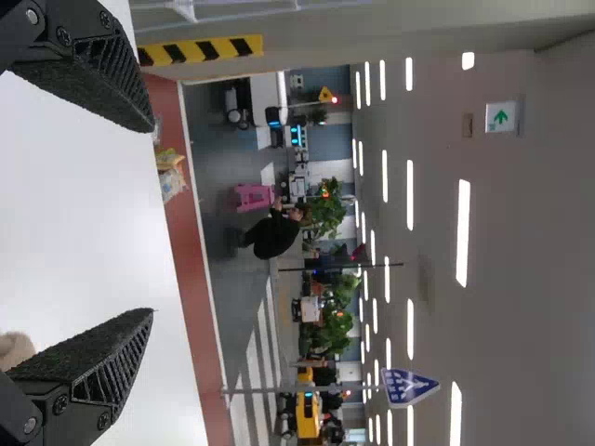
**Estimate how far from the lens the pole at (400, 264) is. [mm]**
Approximately 7621 mm.

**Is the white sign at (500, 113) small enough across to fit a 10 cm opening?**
Nope

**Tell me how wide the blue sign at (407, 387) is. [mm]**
I'd say 466 mm.

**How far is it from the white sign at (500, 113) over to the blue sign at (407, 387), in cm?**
Looks like 248.6 cm.

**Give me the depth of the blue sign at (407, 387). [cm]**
Roughly 329.6 cm.

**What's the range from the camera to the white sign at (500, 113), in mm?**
That's 2874 mm.

